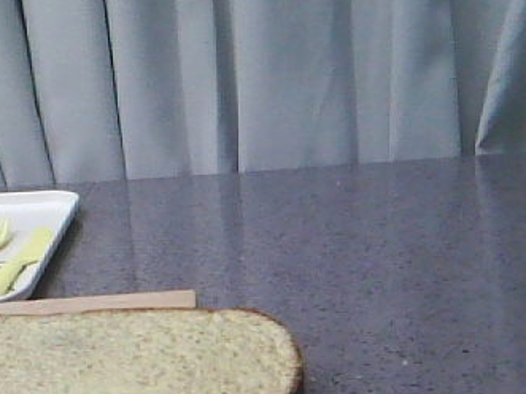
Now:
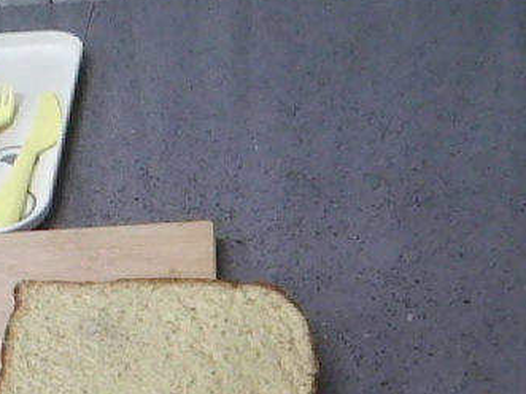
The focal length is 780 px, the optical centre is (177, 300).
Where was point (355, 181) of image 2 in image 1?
[341, 276]
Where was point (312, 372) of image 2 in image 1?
[295, 366]
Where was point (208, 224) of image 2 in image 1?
[191, 292]
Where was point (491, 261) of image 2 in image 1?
[488, 323]
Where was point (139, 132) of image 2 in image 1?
[127, 252]
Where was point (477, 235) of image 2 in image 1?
[470, 306]
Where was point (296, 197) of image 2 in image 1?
[282, 287]
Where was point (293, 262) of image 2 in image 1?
hidden
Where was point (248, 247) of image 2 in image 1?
hidden
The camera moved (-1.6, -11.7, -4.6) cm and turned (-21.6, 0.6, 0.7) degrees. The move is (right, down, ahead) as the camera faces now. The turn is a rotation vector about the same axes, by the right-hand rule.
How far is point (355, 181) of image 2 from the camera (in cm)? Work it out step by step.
In image 1: (341, 276)
Lens distortion: small
With the camera's turn undone = (341, 276) rotated by (21.6, -0.6, -0.7) degrees = (344, -39)
Disparity in y = -39 - 181 = -220 px
Pixels from centre = -39 - 300 = -339 px
Depth = (focal length · move down - pixels from centre · move ahead) / disparity = (780 · (-11.7) - (-339) · (-4.6)) / (-220) = (-9126 - 1559.4) / (-220) = -10685.4 / (-220) = 48.6 cm
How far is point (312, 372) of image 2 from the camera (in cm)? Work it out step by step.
In image 1: (295, 366)
Lens distortion: small
With the camera's turn undone = (295, 366) rotated by (21.6, -0.6, -0.7) degrees = (290, 64)
Disparity in y = 64 - 372 = -308 px
Pixels from centre = 64 - 300 = -236 px
Depth = (focal length · move down - pixels from centre · move ahead) / disparity = (780 · (-11.7) - (-236) · (-4.6)) / (-308) = (-9126 - 1085.6) / (-308) = -10211.6 / (-308) = 33.2 cm
